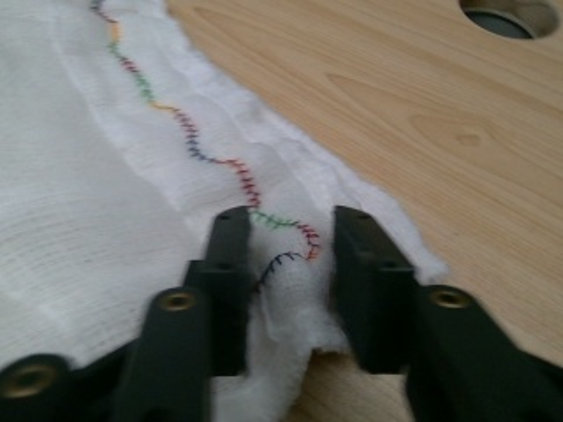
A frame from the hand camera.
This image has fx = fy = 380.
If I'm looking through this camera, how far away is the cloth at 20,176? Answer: approximately 9.3 centimeters
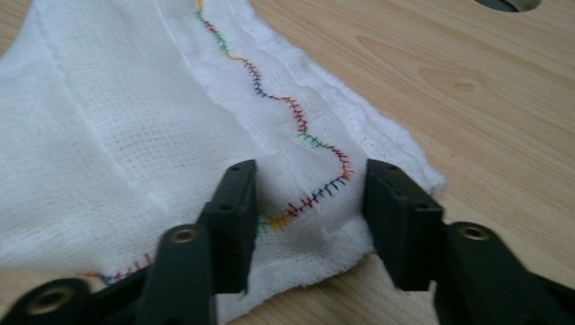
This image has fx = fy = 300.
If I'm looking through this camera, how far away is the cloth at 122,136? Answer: approximately 8.3 centimeters
